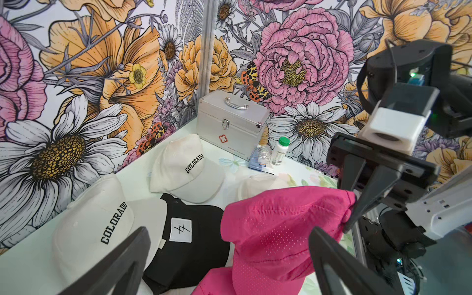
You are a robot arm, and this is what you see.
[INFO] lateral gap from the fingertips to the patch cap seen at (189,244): 9.1 cm to the left
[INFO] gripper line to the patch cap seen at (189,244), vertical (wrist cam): 26.2 cm down
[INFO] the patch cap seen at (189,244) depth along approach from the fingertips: 16.6 cm
